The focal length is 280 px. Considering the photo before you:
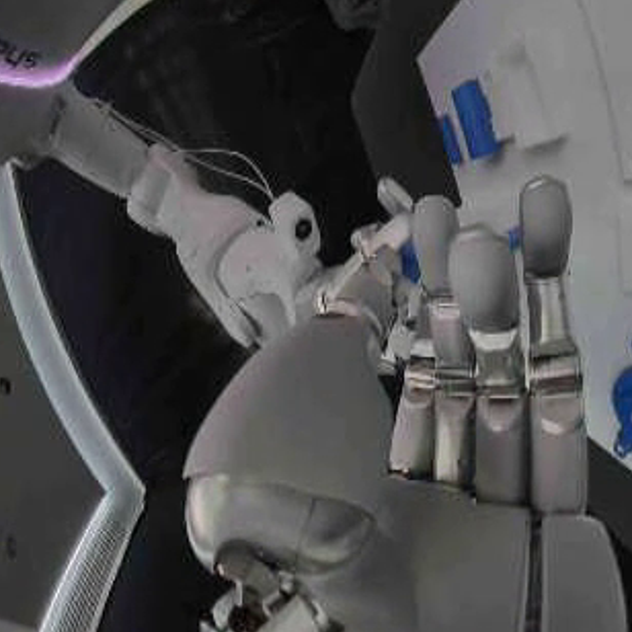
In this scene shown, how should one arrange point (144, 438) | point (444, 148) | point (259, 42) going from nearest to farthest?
point (444, 148) → point (259, 42) → point (144, 438)

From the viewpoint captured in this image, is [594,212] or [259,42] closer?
[594,212]

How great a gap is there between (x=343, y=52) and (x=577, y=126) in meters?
1.359

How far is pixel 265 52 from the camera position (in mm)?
1116

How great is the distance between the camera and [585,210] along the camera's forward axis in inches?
5.17

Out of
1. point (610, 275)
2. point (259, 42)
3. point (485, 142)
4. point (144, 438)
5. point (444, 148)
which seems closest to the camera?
point (610, 275)

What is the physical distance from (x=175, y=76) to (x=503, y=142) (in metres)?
1.502

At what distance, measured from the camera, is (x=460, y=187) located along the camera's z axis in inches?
11.74

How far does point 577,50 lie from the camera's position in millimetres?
88

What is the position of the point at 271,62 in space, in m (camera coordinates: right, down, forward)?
(-0.260, -0.958, 1.131)

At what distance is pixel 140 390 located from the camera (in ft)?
4.842

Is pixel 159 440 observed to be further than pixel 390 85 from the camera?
Yes

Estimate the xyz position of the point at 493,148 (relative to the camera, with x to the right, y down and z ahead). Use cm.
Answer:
(15.2, -12.2, 19.4)

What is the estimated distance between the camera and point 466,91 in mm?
184

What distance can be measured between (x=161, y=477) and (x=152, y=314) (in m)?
0.845

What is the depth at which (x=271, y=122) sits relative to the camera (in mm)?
1202

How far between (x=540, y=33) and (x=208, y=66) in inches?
57.55

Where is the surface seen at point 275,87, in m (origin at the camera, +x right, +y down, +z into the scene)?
(-0.230, -0.860, 1.162)

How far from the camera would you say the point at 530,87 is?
131 millimetres

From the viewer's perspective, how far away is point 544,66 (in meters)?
0.114

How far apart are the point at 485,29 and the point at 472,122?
0.229ft

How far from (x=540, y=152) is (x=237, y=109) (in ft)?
4.429

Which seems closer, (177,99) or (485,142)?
(485,142)
